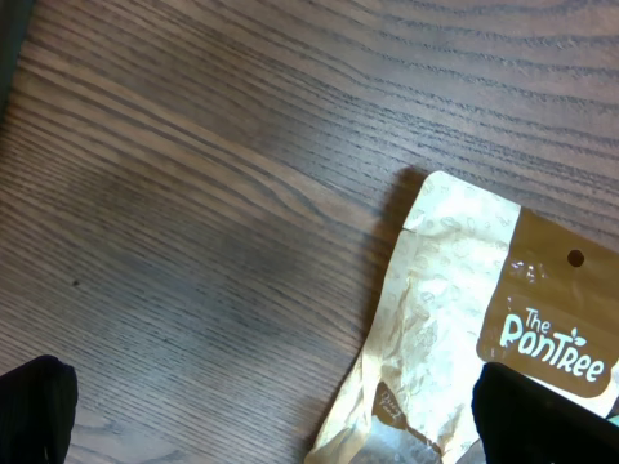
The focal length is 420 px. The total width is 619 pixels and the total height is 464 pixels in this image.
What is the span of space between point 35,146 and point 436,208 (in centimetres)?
18.6

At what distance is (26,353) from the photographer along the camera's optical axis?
0.209 meters

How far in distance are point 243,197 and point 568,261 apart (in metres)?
0.146

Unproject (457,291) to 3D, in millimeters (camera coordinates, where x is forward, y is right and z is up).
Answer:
(178, 60, -25)

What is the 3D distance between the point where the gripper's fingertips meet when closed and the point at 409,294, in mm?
99

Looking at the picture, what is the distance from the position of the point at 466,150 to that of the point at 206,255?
13.3cm

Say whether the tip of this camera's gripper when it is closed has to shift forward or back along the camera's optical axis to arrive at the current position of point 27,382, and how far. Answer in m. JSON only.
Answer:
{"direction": "back", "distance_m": 0.018}

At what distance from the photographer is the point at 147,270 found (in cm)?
20.3

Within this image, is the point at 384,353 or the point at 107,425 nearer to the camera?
the point at 384,353

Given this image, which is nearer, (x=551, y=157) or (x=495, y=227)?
(x=495, y=227)

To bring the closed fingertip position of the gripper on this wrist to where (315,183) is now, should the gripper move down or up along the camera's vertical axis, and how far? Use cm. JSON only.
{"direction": "up", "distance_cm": 5.7}

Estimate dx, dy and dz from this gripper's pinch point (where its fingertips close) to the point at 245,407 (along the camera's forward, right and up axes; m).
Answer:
(0.127, -0.024, -0.060)

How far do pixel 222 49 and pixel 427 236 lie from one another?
0.122 metres

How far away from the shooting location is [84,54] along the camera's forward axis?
0.181m

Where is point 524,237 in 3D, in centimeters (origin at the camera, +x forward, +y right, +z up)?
(18.4, 9.0, -0.2)

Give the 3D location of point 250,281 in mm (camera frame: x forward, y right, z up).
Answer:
(207, -30, -25)

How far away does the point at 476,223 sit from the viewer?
182 mm

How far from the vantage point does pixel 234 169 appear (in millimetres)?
196

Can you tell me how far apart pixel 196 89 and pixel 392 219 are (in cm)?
11.0

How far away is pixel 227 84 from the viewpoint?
18.8cm

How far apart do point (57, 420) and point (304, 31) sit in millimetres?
173

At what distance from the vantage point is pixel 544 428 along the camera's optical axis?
0.076 meters

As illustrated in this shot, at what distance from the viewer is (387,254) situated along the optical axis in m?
0.209

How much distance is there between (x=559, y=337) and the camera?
0.609 feet
